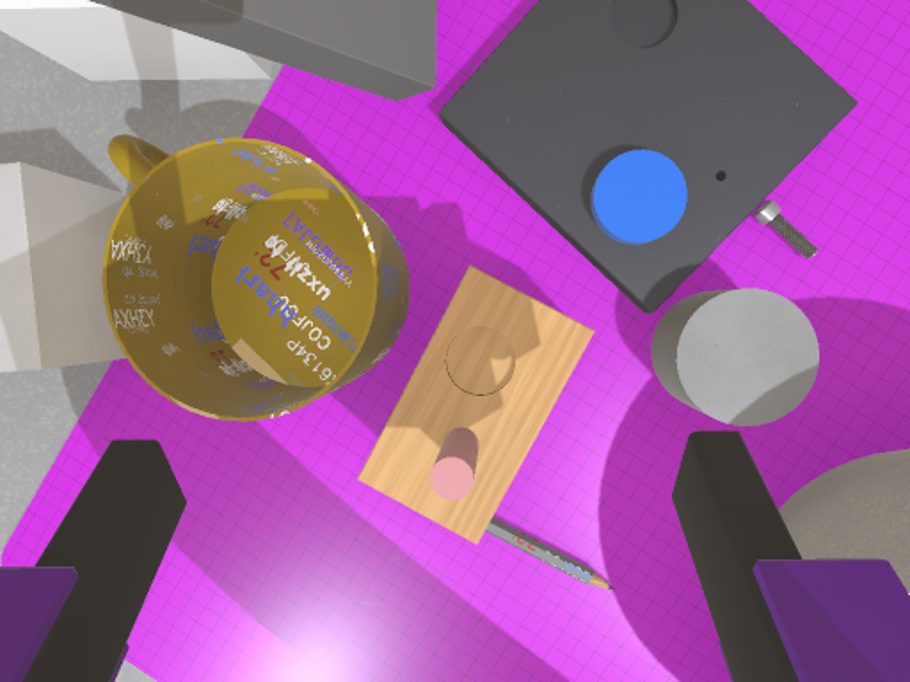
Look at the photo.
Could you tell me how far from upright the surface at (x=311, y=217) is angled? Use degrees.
Around 90 degrees.
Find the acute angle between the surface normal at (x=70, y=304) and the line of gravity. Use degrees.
Around 90 degrees.
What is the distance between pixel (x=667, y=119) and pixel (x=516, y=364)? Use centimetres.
Around 12.1 cm.
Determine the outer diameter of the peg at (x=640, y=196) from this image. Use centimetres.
Around 3.6 cm.
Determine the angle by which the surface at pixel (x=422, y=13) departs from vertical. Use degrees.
Around 40 degrees.
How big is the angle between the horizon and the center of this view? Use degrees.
Around 85 degrees.
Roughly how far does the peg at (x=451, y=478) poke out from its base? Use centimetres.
Around 4.4 cm.
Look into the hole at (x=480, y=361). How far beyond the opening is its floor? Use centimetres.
Around 0.3 cm.
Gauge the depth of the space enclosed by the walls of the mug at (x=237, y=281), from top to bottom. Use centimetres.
Around 7.4 cm.
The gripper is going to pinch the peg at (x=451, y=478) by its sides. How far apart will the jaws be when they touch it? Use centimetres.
Around 1.3 cm.
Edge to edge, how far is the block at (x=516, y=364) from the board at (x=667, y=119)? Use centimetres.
Around 2.4 cm.
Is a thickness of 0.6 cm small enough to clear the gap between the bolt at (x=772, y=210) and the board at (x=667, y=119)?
No.
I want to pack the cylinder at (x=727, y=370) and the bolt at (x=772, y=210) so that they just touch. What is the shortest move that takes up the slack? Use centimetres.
Around 2.8 cm.
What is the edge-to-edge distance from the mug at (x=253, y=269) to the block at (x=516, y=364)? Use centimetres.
Around 1.7 cm.
